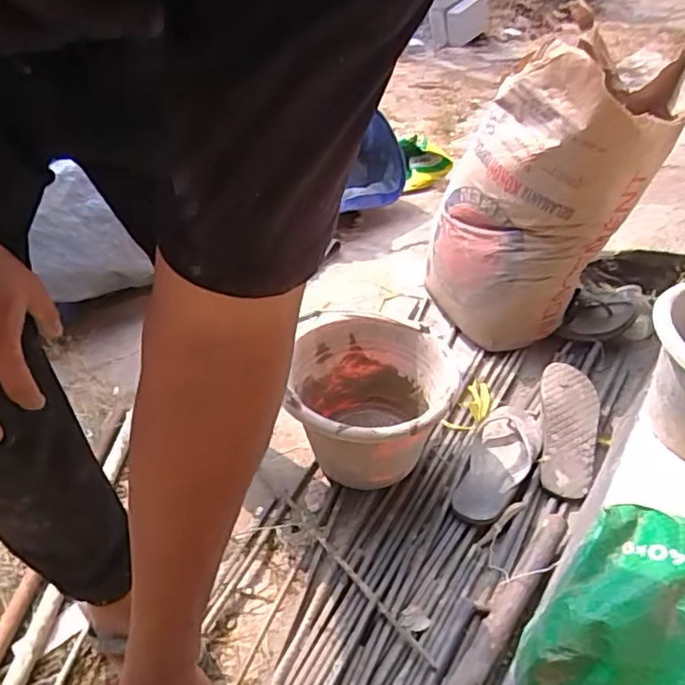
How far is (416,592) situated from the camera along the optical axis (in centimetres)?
82.1

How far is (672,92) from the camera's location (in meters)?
0.955

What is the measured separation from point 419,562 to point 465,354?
1.639 ft

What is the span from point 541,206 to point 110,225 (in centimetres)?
81.7

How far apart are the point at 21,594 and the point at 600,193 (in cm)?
104.9

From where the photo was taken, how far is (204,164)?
0.252 m

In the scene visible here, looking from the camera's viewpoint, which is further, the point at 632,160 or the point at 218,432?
the point at 632,160

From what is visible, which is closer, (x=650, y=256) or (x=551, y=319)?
(x=551, y=319)

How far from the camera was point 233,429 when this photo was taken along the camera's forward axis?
32.7 cm

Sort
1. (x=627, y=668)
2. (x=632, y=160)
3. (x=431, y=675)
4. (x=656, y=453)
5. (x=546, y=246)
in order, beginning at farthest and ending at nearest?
(x=546, y=246) > (x=632, y=160) > (x=656, y=453) > (x=431, y=675) > (x=627, y=668)

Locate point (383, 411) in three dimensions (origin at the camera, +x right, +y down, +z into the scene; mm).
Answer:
(72, 121, 1034)

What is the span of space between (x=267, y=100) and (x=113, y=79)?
0.314 m

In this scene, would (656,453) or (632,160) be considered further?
(632,160)

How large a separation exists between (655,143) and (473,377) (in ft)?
1.616

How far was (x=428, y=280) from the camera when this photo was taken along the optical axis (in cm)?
130.3

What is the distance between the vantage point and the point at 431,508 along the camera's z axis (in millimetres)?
927

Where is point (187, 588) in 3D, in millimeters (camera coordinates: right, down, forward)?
(-96, 153, 365)

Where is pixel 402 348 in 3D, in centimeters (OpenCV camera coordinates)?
(9.9, 1.1, 98.7)

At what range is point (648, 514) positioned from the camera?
0.375 metres

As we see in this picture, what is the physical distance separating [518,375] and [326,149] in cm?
99.2

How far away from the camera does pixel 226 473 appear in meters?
0.338

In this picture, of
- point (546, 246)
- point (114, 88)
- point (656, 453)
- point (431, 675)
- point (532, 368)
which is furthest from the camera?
point (532, 368)

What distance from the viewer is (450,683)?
2.273 ft
